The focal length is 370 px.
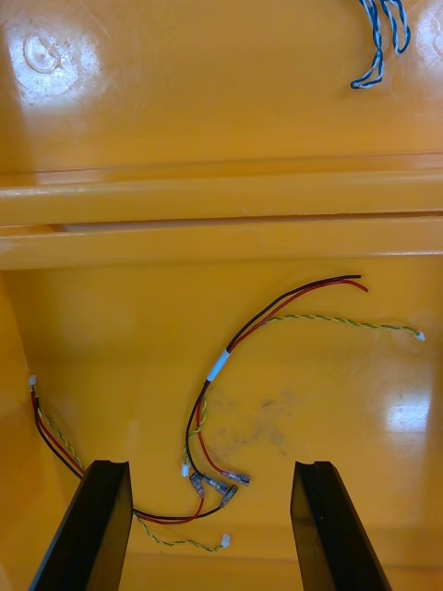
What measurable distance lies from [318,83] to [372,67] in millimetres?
25

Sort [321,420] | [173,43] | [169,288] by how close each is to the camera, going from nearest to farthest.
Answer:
[173,43] < [169,288] < [321,420]

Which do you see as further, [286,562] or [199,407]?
[286,562]

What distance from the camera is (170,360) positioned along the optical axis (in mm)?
234

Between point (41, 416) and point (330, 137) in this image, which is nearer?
point (330, 137)

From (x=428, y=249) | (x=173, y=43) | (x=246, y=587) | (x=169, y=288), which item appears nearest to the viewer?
(x=428, y=249)

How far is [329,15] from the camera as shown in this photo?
0.537 feet

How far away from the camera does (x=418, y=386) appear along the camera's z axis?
0.228 metres

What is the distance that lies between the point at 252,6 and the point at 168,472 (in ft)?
0.939

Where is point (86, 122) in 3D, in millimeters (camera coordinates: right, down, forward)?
(-66, -90, 188)

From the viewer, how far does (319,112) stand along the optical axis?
17.8 centimetres

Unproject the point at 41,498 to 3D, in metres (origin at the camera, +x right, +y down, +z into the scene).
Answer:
(-0.127, 0.149, 0.265)

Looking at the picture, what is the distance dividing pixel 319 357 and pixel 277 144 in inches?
5.00

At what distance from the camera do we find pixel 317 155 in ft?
0.605

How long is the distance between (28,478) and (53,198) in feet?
0.687

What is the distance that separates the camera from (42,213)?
141mm

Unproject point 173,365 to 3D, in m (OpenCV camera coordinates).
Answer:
(-0.025, 0.045, 0.235)

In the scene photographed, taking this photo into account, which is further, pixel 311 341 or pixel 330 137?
pixel 311 341

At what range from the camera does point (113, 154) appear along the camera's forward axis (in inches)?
7.56

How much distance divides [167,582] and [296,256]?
292mm

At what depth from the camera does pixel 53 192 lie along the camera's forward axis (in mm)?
139

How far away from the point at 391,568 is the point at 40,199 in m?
0.359

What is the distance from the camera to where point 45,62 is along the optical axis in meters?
0.179
